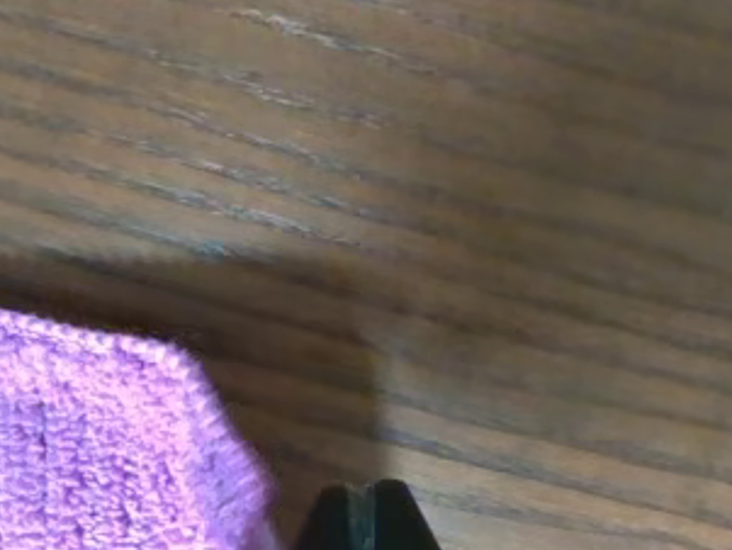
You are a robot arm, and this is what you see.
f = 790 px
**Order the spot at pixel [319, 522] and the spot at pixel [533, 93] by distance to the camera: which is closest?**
The spot at pixel [319, 522].

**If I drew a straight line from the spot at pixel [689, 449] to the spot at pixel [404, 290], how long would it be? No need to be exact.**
2 in.

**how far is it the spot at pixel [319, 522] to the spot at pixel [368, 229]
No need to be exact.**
2 in.

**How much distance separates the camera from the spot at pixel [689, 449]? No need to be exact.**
5 in.

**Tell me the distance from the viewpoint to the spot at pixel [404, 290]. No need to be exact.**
5 in.

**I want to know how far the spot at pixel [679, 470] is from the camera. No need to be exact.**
5 in.

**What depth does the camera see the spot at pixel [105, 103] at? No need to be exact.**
5 in.

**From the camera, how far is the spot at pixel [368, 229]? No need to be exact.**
5 in.

